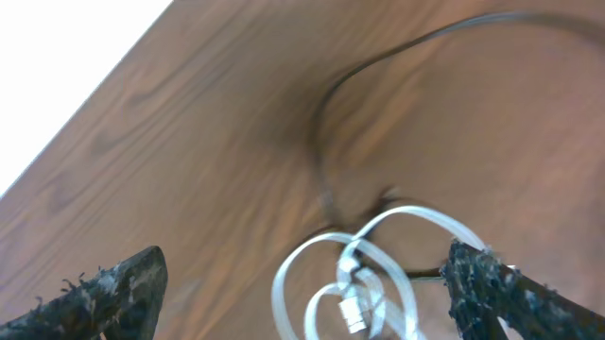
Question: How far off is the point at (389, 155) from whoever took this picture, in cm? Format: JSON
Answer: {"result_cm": 29}

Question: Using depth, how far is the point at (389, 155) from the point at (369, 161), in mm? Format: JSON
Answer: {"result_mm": 20}

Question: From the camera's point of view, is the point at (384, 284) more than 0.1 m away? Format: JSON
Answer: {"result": true}

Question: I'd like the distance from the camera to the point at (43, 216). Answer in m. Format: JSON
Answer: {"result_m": 0.40}

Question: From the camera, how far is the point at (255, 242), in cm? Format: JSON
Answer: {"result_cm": 30}

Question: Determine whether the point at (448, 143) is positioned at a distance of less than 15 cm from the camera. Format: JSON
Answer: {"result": false}

